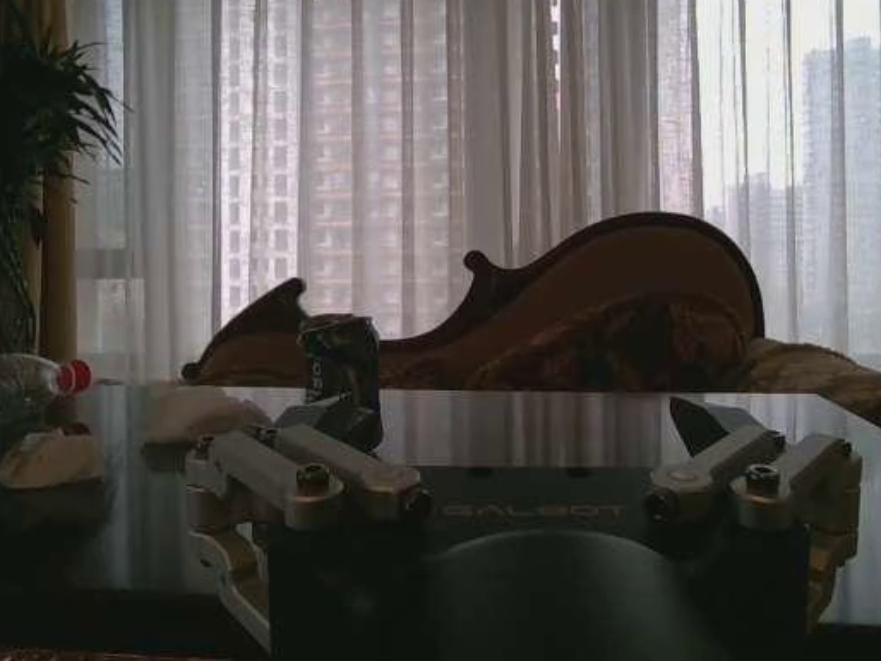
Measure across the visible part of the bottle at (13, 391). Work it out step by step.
Actual size ≈ 5.6 cm
Edges: (9, 355), (17, 419)
Apparent size = sqrt((17 - 9)^2 + (419 - 355)^2) = 64 px
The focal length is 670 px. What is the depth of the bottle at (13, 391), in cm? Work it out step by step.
Distance = focal length * actual size / apparent size = 670 * 5.6 / 64 = 58.6 cm
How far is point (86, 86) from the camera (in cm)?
201.6
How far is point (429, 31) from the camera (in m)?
2.56
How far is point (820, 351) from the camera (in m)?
1.49
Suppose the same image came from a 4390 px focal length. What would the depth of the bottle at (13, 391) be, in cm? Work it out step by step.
Distance = focal length * actual size / apparent size = 4390 * 5.6 / 64 = 384.1 cm
